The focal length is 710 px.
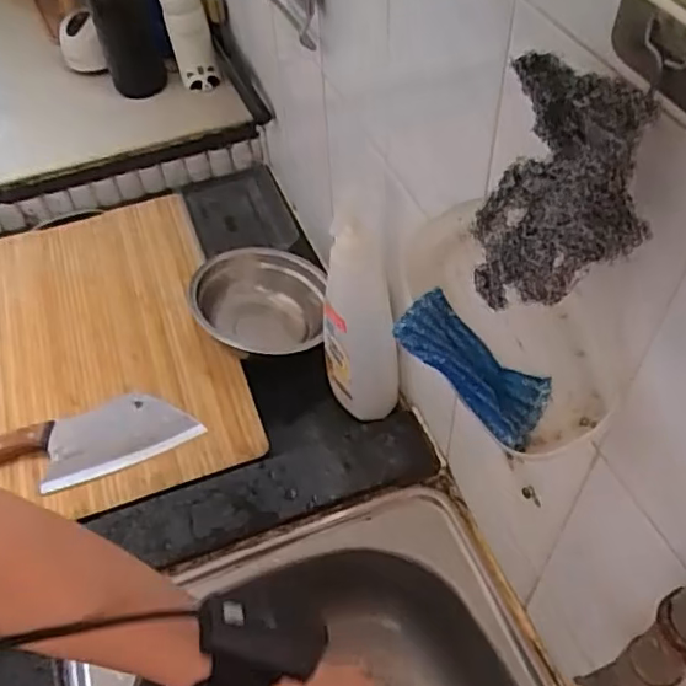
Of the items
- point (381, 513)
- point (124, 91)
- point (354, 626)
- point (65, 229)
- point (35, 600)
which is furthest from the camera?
point (124, 91)

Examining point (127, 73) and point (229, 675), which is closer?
point (229, 675)

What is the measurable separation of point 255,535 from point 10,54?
89.4cm

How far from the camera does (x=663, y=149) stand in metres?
0.280

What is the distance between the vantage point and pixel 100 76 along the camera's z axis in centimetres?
104.5

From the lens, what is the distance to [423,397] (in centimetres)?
73.7

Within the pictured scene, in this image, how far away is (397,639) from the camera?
0.770 m

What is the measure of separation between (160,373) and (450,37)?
0.526 metres

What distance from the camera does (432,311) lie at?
1.304 feet

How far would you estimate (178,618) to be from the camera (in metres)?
0.381

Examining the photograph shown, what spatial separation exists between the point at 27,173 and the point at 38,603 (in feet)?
2.444

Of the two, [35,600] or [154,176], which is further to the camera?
[154,176]

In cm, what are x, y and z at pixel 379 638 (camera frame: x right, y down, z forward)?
(4.0, 32.3, 77.6)

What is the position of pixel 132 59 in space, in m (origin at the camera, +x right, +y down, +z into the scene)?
(-0.298, -0.400, 1.003)

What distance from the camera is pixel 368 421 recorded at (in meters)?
0.761

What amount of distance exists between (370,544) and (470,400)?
354 millimetres

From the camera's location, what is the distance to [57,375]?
31.16 inches

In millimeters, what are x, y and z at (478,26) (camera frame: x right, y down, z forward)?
(159, -371, 833)

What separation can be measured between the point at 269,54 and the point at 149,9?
6.73 inches

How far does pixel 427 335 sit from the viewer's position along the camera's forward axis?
1.273 feet

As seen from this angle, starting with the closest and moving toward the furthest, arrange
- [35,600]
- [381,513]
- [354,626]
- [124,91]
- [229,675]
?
[35,600] → [229,675] → [381,513] → [354,626] → [124,91]

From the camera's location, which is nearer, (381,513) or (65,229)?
(381,513)

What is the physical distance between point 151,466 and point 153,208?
0.403m
